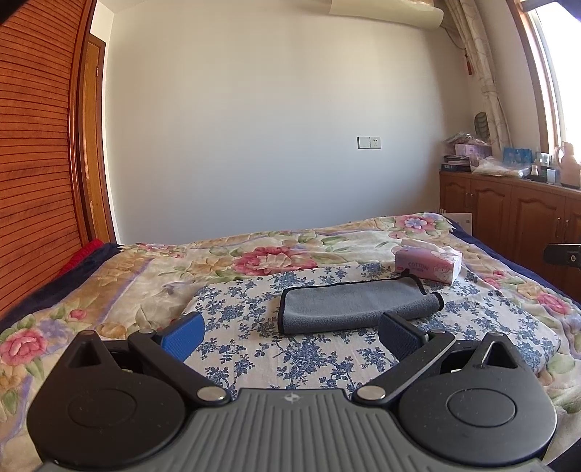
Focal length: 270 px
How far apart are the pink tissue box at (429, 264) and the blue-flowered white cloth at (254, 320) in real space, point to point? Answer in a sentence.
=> It comes to 1.3 ft.
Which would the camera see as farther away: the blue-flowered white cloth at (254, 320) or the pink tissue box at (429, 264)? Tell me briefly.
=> The pink tissue box.
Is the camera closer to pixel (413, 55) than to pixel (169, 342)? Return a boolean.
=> false
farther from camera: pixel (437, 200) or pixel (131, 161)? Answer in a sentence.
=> That's pixel (437, 200).
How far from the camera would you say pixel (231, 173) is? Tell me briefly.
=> Maybe 5.6 ft.
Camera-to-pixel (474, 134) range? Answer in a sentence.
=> Pixel (474, 134) sits about 5.6 ft away.
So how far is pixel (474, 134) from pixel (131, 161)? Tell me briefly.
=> Roughly 8.7 ft.
